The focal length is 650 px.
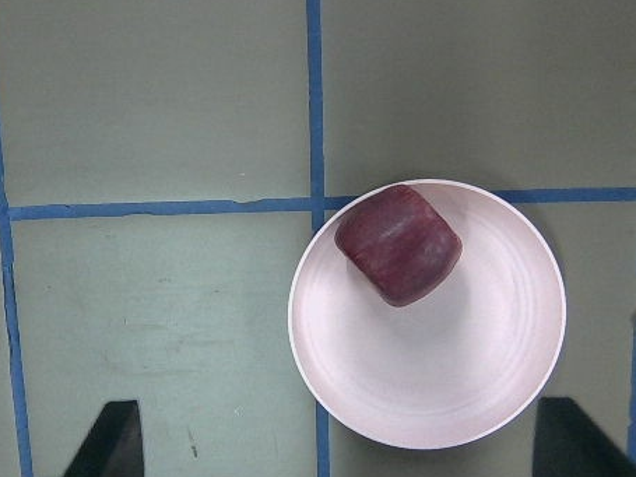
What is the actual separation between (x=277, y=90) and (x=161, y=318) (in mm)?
191

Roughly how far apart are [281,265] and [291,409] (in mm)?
113

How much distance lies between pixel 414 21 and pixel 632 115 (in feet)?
0.55

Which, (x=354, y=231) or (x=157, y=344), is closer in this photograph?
(x=354, y=231)

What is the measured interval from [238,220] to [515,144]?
8.15 inches

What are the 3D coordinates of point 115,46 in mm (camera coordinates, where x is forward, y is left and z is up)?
(467, 145, 137)

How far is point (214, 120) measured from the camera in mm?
474

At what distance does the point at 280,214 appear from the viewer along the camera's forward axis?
483 mm

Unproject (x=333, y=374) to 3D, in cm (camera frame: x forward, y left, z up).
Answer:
(48.8, -1.1, -10.2)

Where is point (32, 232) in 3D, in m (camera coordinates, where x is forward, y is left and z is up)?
(0.484, 0.215, 0.004)

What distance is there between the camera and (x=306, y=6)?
0.47m

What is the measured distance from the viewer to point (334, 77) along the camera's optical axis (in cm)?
47.1

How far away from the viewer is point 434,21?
1.530 ft

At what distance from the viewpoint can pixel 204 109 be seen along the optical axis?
1.552 ft

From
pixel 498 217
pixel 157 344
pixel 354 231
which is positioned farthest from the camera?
pixel 157 344

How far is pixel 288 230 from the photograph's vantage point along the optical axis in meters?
0.48

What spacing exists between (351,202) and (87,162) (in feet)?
0.65

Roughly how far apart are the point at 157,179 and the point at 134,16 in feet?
0.38

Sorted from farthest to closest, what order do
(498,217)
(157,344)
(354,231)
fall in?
(157,344) → (498,217) → (354,231)

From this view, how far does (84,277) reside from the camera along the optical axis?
1.601 feet

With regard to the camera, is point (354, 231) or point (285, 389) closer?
point (354, 231)

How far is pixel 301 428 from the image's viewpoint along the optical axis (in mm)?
504

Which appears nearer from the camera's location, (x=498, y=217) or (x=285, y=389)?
(x=498, y=217)
